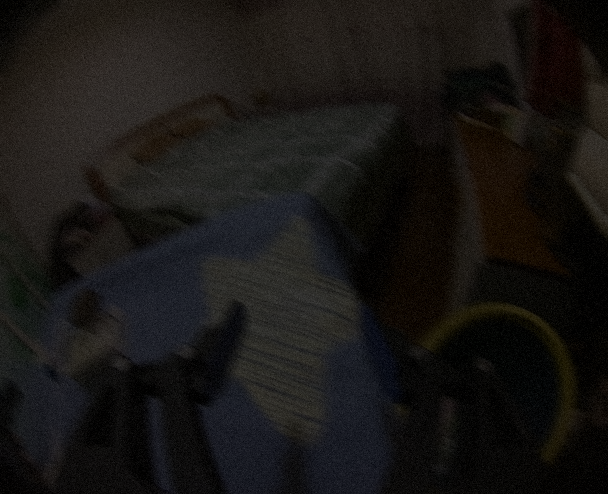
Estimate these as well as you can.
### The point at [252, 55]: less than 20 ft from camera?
Yes.

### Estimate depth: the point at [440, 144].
Around 7.0 ft.

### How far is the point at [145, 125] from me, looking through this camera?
Around 5.8 ft.

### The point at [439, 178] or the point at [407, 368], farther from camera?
The point at [439, 178].

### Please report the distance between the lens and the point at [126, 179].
Around 5.4 ft.

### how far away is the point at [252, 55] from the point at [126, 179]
Around 7.8 ft.

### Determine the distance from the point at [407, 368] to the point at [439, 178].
Around 7.1 ft.

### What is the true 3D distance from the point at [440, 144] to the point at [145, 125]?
Around 10.5 ft.

